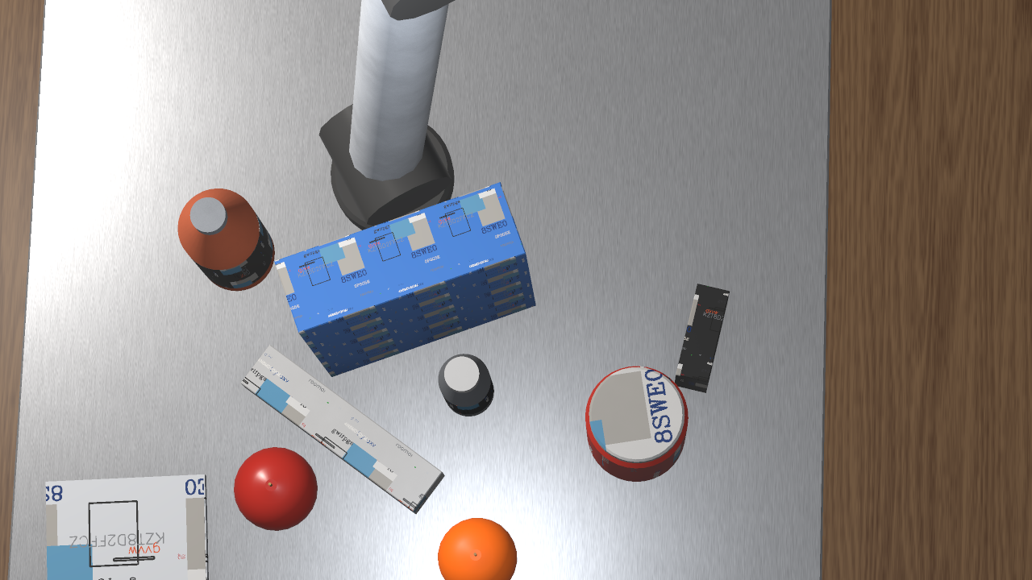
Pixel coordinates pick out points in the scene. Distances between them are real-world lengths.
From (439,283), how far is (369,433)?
0.847 feet

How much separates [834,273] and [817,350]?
791 mm

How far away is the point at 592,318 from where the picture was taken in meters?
2.58

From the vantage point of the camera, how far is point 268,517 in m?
2.50

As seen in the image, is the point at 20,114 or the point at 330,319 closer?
the point at 330,319

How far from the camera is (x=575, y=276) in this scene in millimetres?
2584

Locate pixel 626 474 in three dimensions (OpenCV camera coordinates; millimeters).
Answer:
(96, 159, 2487)

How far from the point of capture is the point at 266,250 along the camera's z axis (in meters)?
2.54

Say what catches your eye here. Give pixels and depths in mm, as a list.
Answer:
- bottle (226, 239): 2443 mm
- jar (636, 423): 2418 mm

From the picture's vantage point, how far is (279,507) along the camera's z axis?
249.7 cm

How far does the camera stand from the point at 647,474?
8.169 feet

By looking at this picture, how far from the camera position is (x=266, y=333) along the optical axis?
101.81 inches

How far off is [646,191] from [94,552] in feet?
1.93

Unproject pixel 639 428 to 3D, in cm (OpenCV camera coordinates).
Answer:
(10.4, 11.6, 241.7)

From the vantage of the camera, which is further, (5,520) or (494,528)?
(5,520)

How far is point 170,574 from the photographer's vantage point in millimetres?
2543

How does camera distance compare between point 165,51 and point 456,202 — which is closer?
point 456,202

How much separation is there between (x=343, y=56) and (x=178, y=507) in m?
0.44
